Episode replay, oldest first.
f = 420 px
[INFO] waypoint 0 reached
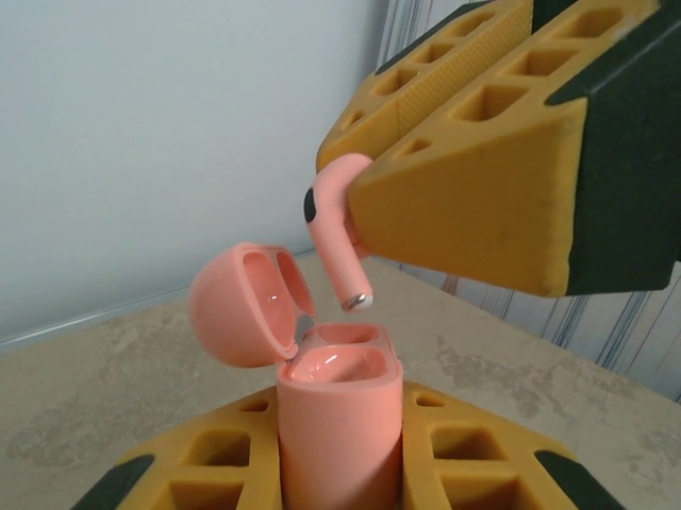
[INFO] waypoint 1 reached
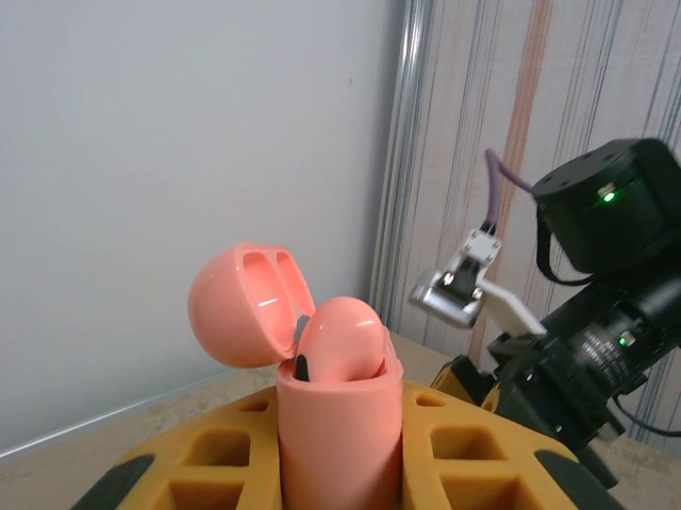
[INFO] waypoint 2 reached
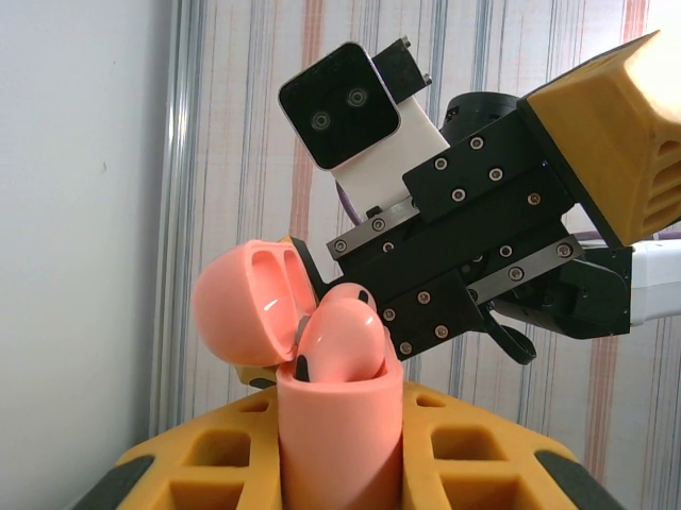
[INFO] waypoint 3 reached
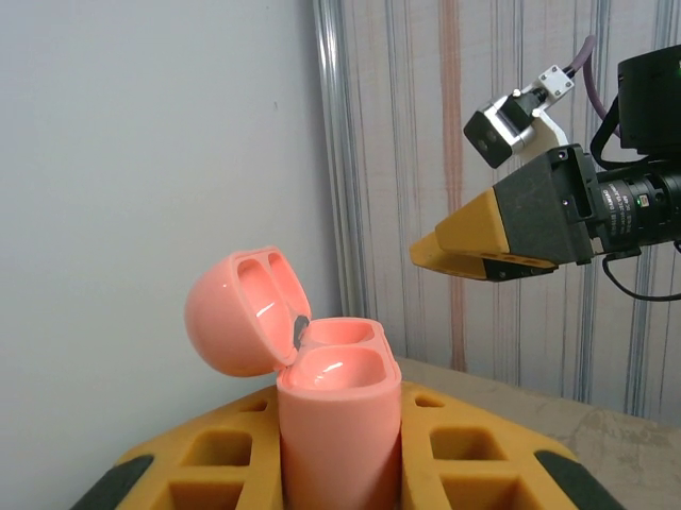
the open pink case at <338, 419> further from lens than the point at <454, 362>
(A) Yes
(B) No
(B)
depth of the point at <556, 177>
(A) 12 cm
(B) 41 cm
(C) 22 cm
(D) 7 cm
(C)
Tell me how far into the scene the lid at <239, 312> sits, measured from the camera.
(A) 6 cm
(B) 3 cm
(A)
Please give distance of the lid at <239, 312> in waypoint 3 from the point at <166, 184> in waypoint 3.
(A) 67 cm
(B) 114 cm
(A)
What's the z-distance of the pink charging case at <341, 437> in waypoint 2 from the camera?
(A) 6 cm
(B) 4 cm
(A)
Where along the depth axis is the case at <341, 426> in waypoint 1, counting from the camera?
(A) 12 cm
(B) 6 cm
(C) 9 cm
(B)
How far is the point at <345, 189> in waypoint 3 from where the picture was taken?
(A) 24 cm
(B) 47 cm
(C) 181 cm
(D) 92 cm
(D)
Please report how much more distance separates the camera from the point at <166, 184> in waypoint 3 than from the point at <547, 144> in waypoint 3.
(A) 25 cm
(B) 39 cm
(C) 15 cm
(B)
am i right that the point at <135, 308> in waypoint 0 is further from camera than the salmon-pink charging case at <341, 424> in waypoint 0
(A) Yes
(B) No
(A)
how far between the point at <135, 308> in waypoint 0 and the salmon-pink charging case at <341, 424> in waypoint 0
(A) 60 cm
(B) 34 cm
(A)
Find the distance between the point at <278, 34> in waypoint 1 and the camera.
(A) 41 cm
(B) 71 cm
(B)
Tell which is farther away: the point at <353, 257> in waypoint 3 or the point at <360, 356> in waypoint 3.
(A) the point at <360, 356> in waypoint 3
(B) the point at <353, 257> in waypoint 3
(B)
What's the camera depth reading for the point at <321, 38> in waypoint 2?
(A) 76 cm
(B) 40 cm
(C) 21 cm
(A)
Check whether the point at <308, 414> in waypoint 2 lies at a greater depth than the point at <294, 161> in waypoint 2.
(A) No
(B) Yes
(A)
